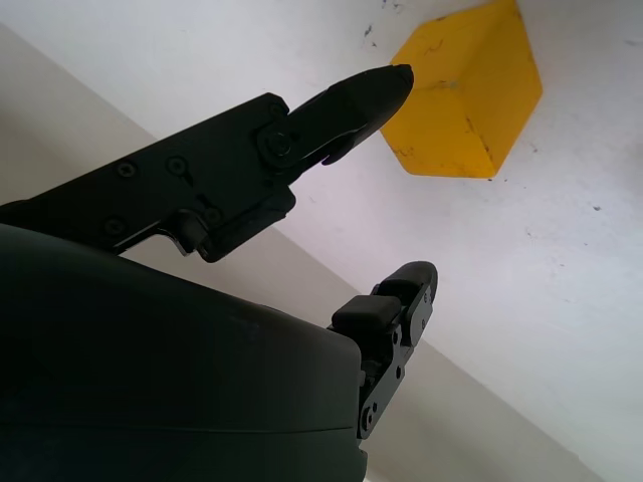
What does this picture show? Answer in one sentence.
A black two-fingered robot gripper is spread apart near a scuffed yellow block on a white surface.
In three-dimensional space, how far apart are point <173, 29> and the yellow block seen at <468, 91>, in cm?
28.0
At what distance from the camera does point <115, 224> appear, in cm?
7.1
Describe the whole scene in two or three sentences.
A dark robot gripper reaches in from the left with its two jointed fingers apart. Near the top of the view, a yellow block with dark scuff marks rests on a white surface speckled with small dark marks. The edge of the white surface runs diagonally across the view, with a duller beige-grey area beyond it.
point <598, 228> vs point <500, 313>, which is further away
point <500, 313>
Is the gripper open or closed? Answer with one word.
Open
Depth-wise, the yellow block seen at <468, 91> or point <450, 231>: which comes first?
yellow block seen at <468, 91>
